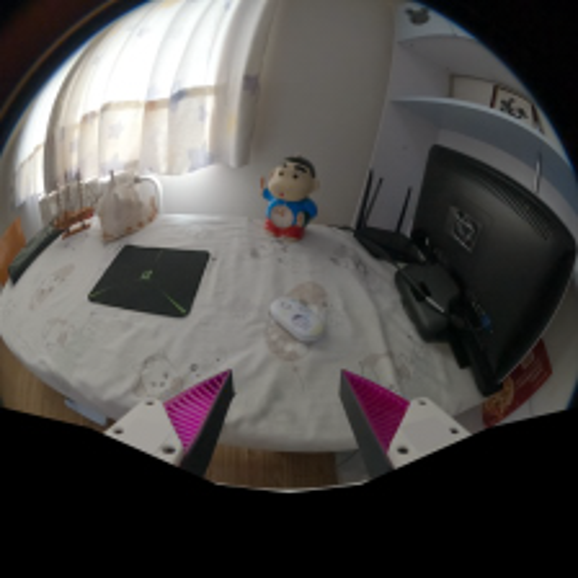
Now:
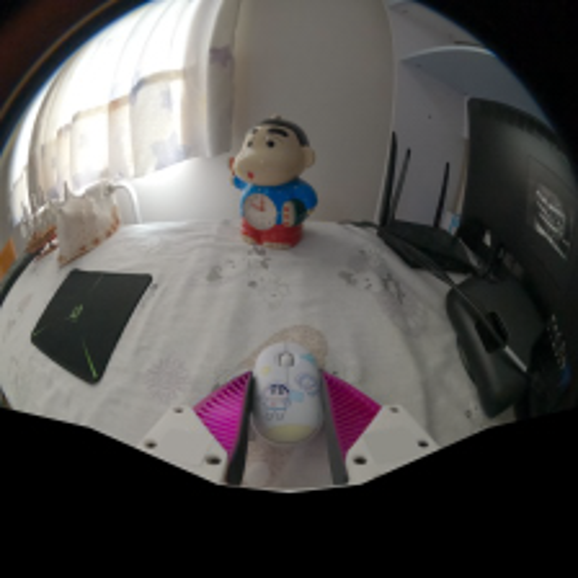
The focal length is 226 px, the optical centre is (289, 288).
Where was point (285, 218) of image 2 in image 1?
[298, 222]
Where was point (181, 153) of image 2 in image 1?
[208, 159]
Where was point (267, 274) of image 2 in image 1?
[287, 255]
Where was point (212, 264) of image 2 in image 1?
[251, 247]
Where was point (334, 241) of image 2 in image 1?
[324, 238]
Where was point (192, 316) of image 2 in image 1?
[247, 275]
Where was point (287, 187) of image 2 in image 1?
[301, 202]
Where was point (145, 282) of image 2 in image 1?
[205, 256]
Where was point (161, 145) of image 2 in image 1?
[195, 152]
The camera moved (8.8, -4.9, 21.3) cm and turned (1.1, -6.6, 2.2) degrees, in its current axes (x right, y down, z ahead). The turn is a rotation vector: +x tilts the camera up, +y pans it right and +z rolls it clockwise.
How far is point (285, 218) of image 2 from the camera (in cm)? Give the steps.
Same point in image 1: (298, 222)
Lens distortion: small
Without the rotation = (298, 222) rotated by (-1.1, 6.6, -2.2) degrees = (322, 225)
Shift in x = 322 - 285 = 37 px
Pixels from centre = 322 - 289 = 33 px
Depth = (focal length · move right - pixels from centre · move ahead) / shift = (226 · 8.8 - 33 · 21.3) / 37 = (1988.8 - 702.9) / 37 = 1285.9 / 37 = 34.8 cm
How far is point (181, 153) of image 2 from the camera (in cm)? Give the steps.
Same point in image 1: (208, 159)
Lens distortion: too large to triangulate
Depth by eye ≈ 53.4 cm
